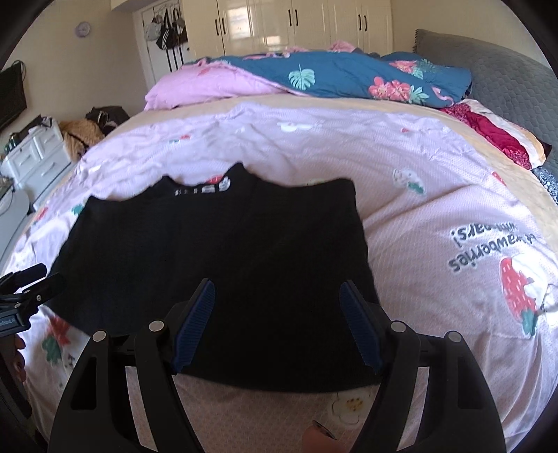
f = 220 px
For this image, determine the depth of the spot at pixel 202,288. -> About 10.1 cm.
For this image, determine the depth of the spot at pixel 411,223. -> About 21.4 cm.
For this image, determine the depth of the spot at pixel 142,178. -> About 34.0 cm.
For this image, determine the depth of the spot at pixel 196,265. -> About 19.4 cm.
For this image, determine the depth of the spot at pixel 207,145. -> About 41.0 cm.
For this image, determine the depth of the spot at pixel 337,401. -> About 10.7 cm.
